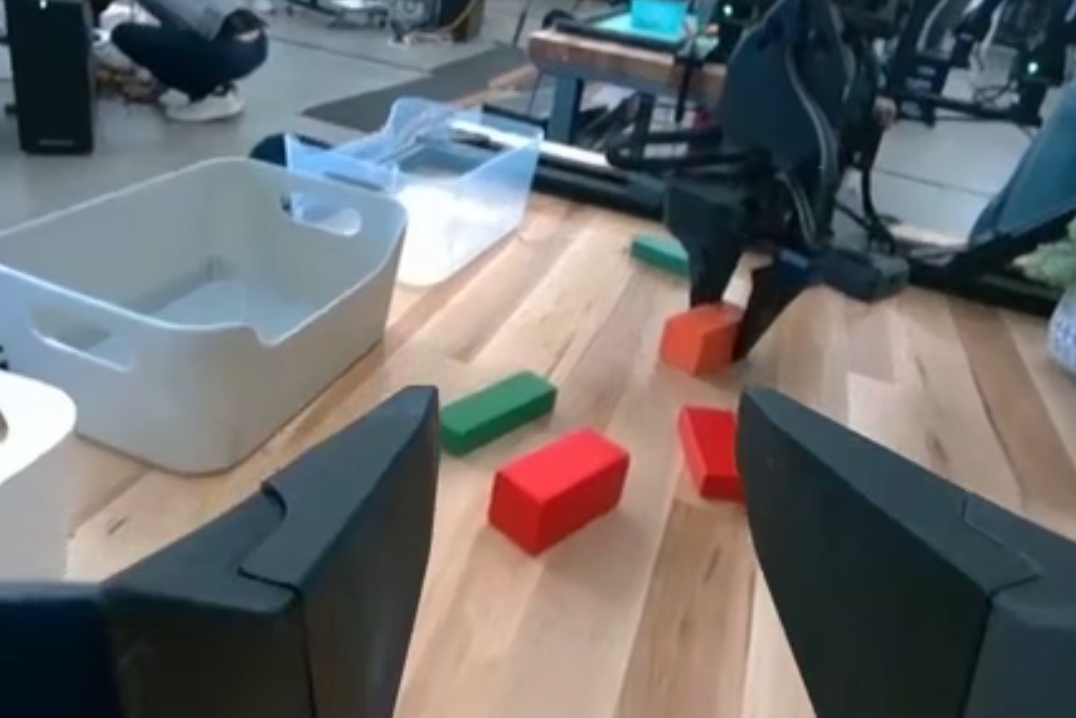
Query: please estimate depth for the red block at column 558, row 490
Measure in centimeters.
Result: It's roughly 34.8 centimeters from the lens.
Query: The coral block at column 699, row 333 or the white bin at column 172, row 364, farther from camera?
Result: The coral block is more distant.
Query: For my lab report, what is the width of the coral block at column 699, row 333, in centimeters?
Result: I'd estimate 4.5 centimeters.
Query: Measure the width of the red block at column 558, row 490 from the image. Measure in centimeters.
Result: About 3.8 centimeters across.
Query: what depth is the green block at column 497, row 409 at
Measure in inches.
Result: Its depth is about 16.7 inches.
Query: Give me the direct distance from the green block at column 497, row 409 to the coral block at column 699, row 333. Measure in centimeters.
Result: Just about 15.0 centimeters.
